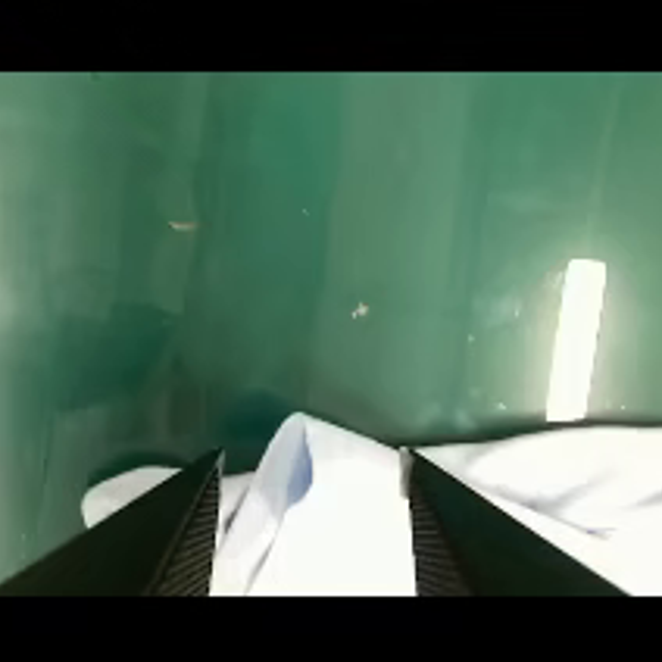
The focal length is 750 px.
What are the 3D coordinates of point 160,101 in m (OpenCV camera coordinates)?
(-0.058, -0.078, 0.256)

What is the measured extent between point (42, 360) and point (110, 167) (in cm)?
7.1

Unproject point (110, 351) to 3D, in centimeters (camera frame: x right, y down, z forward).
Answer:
(-7.9, 0.7, 26.7)

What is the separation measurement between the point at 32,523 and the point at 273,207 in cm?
14.3

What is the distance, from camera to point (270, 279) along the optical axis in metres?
0.274

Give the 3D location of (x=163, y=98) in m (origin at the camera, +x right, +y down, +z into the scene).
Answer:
(-0.057, -0.079, 0.256)

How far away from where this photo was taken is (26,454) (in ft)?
0.860

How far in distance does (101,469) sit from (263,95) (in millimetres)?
147

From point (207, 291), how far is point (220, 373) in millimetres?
30

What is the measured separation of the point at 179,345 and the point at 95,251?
44 millimetres

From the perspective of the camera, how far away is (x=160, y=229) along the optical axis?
0.264 m

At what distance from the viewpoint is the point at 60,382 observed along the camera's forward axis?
26.2 cm

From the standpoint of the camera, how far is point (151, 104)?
0.839 ft

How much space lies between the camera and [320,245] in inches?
10.88

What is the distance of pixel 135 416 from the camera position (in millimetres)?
272

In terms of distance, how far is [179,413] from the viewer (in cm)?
27.5

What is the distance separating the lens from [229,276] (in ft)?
0.890

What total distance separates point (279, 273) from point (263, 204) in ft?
0.083
